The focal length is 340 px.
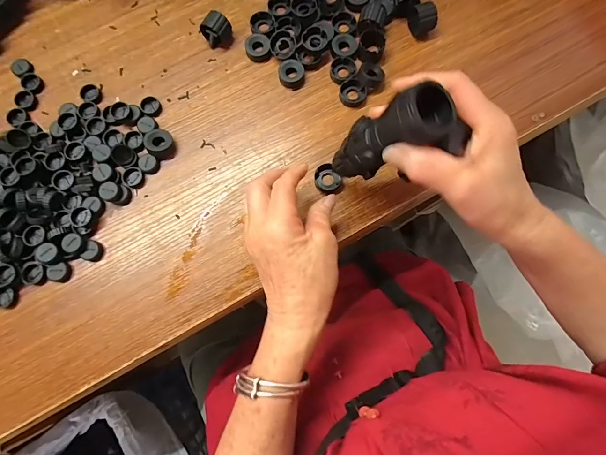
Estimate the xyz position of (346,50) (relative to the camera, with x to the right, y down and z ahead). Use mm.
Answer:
(52, -209, 409)

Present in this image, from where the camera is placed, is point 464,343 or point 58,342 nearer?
point 58,342

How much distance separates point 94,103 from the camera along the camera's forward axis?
0.398 meters

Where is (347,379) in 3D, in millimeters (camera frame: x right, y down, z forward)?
(48, 164, 373)

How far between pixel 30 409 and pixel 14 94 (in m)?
0.346

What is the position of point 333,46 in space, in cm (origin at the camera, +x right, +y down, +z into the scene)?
(3.6, -21.3, 40.5)

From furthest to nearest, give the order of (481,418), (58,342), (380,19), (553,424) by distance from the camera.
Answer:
1. (380,19)
2. (58,342)
3. (481,418)
4. (553,424)

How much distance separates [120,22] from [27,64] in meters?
0.118

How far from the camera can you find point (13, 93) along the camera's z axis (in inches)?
15.85

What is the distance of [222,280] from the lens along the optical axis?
0.359 m

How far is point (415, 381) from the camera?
1.078 ft

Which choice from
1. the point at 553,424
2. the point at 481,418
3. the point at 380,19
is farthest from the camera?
the point at 380,19

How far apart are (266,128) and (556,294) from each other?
0.330m

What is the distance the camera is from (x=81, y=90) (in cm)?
39.8

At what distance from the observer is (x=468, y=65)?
0.411m

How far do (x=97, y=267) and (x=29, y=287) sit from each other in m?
0.069

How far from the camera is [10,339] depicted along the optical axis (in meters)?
0.345

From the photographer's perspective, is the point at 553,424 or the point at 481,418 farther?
the point at 481,418

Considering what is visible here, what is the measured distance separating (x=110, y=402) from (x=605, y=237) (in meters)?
1.006

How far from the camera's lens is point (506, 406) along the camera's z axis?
0.810 ft

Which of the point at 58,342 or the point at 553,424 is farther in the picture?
the point at 58,342

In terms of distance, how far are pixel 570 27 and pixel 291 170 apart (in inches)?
16.16

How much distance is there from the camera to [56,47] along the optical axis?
416mm
